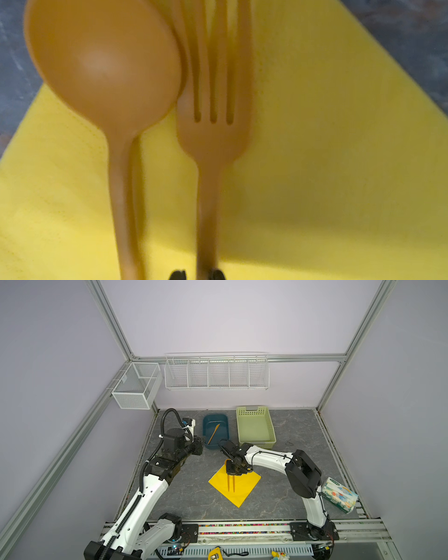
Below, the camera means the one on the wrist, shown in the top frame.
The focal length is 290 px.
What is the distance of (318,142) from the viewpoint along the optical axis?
0.087 meters

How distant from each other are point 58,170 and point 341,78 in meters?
0.097

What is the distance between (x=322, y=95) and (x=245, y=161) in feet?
0.094

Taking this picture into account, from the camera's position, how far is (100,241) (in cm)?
11.0

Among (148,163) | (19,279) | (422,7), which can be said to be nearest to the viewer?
(422,7)

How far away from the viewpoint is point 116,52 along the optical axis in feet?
0.227

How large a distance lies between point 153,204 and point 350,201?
0.209 feet

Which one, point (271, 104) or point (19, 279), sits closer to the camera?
point (271, 104)

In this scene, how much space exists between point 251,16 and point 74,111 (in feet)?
0.189

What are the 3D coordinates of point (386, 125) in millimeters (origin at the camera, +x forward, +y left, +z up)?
(84, -44, 4)

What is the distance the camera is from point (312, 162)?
0.090 meters

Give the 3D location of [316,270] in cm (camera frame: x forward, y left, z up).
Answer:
(10.5, -3.1, -4.2)

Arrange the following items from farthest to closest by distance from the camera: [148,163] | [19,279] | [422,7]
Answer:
[19,279] > [148,163] > [422,7]

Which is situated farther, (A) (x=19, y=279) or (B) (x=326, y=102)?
(A) (x=19, y=279)

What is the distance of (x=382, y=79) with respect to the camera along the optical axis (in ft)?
0.260

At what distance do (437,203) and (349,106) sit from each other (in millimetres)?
39

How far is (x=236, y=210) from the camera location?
99mm

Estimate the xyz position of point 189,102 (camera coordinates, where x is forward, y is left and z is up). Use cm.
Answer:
(8.2, 1.0, 1.0)

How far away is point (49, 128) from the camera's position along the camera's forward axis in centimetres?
9.4

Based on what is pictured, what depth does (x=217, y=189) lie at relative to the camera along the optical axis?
0.092 metres

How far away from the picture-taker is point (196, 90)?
0.268 feet
